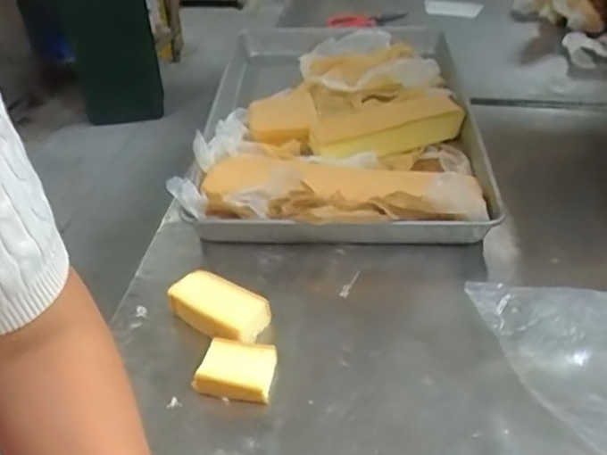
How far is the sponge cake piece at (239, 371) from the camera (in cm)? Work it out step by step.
Edges: (199, 365), (274, 375)
True size ≈ 7.5 cm
Size in the image = √((274 - 199)² + (375 - 365)²) = 76 px
Focal length ≈ 610 px
Distance = focal length · true size / size in the image = 610 · 7.5 / 76 = 60.2 cm
